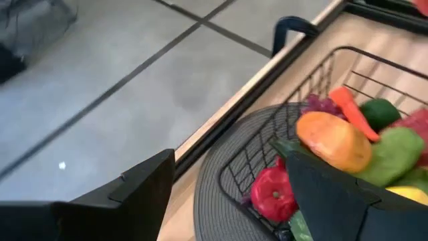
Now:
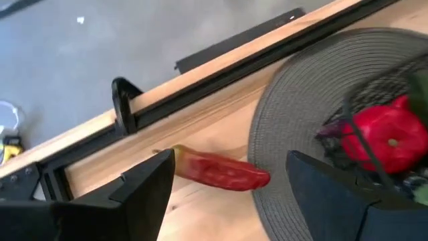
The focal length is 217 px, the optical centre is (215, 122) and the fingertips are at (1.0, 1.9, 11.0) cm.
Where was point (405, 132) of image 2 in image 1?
[280, 184]
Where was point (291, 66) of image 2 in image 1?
[210, 159]
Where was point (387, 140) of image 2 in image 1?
[272, 193]
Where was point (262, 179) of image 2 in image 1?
out of view
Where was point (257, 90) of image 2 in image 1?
[190, 185]
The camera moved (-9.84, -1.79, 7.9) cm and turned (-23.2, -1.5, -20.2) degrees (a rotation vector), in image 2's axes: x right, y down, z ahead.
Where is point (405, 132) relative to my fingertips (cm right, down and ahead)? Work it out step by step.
Same point in image 1: (280, 184)
Lens distortion: small
Without the rotation = (280, 184) rotated by (23.2, 1.5, 20.2) degrees = (273, 115)
Parallax in x = 273 - 405 = -132 px
Pixels from centre = 273 - 215 = 58 px
Depth = (focal length * move right - pixels from centre * move ahead) / parallax = (217 * (-9.84) - 58 * 7.9) / (-132) = (-2135.28 - 458.2) / (-132) = -2593.48 / (-132) = 19.6 cm
Right of the camera ~ 17.4 cm
Down from the camera ~ 1.0 cm
Offset = (right, down, depth) - fingertips = (17.4, 1.0, 19.6) - (1.0, 1.9, 11.0) = (16.4, -0.9, 8.6) cm
Would the fingertips close on that exact spot? no
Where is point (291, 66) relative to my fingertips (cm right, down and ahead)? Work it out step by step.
Same point in image 1: (210, 159)
Lens distortion: small
Without the rotation = (210, 159) rotated by (23.2, 1.5, 20.2) degrees = (219, 69)
Parallax in x = 219 - 291 = -72 px
Pixels from centre = 219 - 215 = 4 px
Depth = (focal length * move right - pixels from centre * move ahead) / parallax = (217 * (-9.84) - 4 * 7.9) / (-72) = (-2135.28 - 31.6) / (-72) = -2166.88 / (-72) = 30.1 cm
Right of the camera = (x - centre x) * depth / focal length = (291 - 215) * 30.1 / 217 = 10.5 cm
Down from the camera = (y - centre y) * depth / focal length = (66 - 122) * 30.1 / 217 = -7.8 cm
Offset = (right, down, depth) - fingertips = (10.5, -7.8, 30.1) - (1.0, 1.9, 11.0) = (9.5, -9.7, 19.1) cm
Would the fingertips close on that exact spot? no
